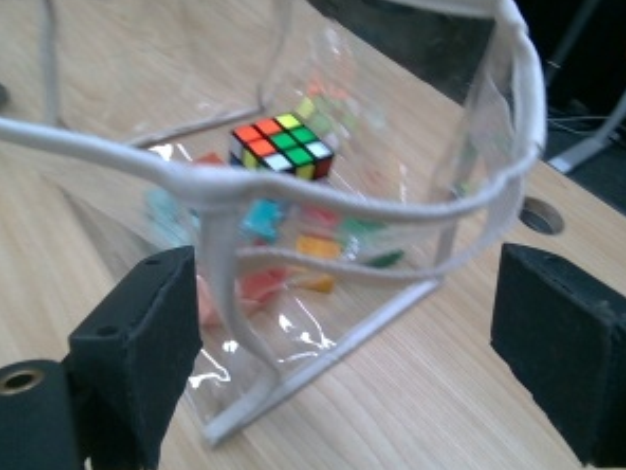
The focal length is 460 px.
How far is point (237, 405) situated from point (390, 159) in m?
0.282

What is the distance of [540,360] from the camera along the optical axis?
8.2 centimetres

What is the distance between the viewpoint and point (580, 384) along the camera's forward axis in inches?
2.81

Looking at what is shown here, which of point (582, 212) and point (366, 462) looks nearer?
point (366, 462)

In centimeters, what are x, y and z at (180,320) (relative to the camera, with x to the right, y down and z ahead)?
(-2.4, 1.6, 8.3)

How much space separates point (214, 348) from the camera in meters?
0.279

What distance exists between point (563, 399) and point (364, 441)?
205 mm

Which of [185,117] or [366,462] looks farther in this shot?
[185,117]

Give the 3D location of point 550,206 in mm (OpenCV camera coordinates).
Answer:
(228, -27, 442)

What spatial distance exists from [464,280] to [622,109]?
1769 millimetres

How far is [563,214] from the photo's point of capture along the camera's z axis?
0.438 m

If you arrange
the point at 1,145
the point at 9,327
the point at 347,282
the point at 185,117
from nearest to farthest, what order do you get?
the point at 9,327 < the point at 347,282 < the point at 1,145 < the point at 185,117

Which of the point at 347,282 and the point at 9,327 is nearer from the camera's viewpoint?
the point at 9,327

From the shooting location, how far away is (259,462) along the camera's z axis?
9.47 inches

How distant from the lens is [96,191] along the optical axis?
1.127 feet

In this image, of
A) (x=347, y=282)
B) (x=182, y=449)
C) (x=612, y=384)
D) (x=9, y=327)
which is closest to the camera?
(x=612, y=384)

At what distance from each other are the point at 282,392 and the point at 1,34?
0.461m

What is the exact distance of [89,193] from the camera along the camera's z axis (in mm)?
341

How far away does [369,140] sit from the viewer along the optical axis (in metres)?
0.455

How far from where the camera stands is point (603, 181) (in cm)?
167.0

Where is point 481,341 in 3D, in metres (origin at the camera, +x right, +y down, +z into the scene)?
(0.117, 0.075, 0.320)

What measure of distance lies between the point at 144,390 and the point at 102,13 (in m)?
0.576

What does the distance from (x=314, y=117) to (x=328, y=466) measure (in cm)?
24.2
